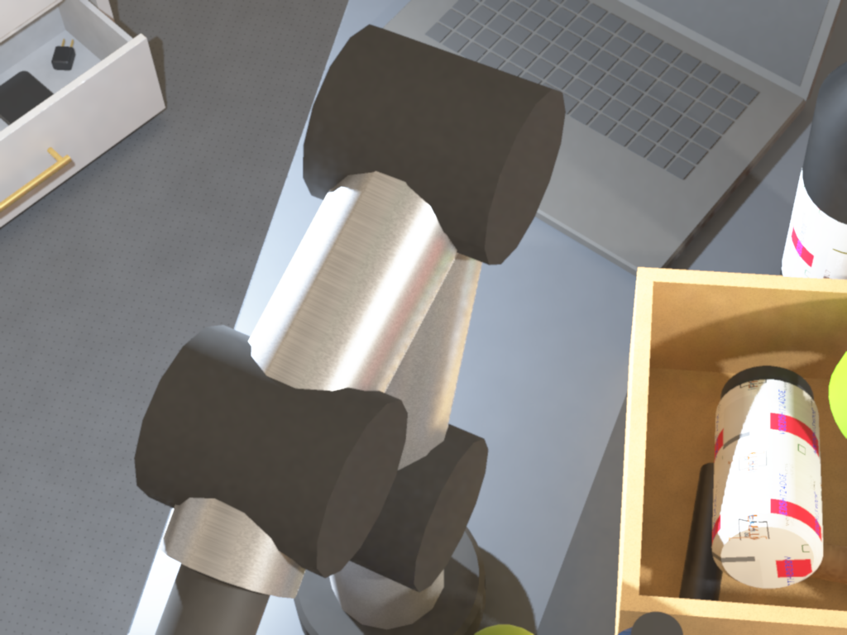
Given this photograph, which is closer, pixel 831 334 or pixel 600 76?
pixel 831 334

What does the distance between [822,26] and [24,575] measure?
1.19 metres

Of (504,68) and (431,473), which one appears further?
(504,68)

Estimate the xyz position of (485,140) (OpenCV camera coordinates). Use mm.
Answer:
(32, -91, 921)

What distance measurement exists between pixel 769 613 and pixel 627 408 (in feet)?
0.81

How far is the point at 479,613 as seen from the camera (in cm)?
122.6

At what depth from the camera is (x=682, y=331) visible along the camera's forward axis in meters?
1.30

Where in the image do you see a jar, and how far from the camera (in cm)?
(767, 479), 117.4 cm

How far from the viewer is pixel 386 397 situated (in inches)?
37.07

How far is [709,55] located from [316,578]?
0.57 m

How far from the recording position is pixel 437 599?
4.002ft

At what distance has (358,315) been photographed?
3.057 feet

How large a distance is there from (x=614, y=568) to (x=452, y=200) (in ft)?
1.40

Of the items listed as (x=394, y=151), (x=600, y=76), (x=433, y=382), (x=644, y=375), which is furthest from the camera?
(x=600, y=76)

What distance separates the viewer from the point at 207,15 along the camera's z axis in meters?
2.59

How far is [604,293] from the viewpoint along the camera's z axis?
1.39m

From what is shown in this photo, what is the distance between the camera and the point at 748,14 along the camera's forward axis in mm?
1458

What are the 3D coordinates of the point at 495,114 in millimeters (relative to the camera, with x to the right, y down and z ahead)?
(37, -105, 926)
